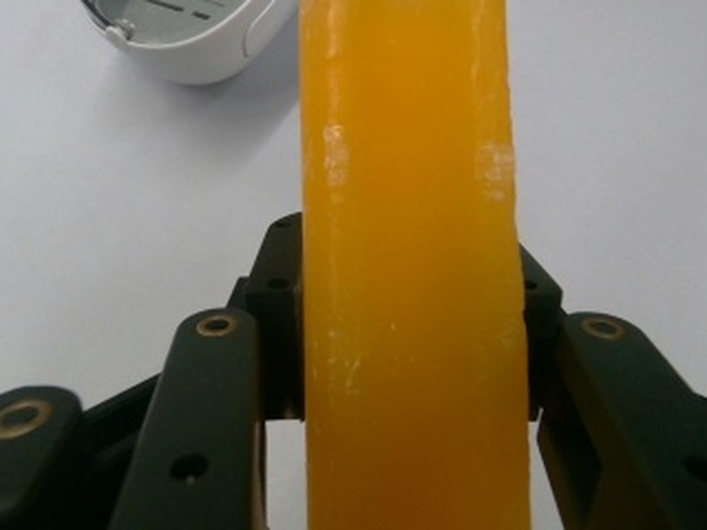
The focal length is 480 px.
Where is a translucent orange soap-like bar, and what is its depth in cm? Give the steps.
Pixel: (412, 259)
Edges: (303, 267), (517, 262)
Size in pixels = √((517 - 303)² + (267 - 262)²) = 214 px
Physical size ≈ 3.4 cm
Distance from the camera = focal length · physical size / size in pixels = 480 · 3.4 / 214 = 7.6 cm
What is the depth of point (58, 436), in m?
0.056
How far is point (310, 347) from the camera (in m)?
0.076
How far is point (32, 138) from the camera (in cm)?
22.9
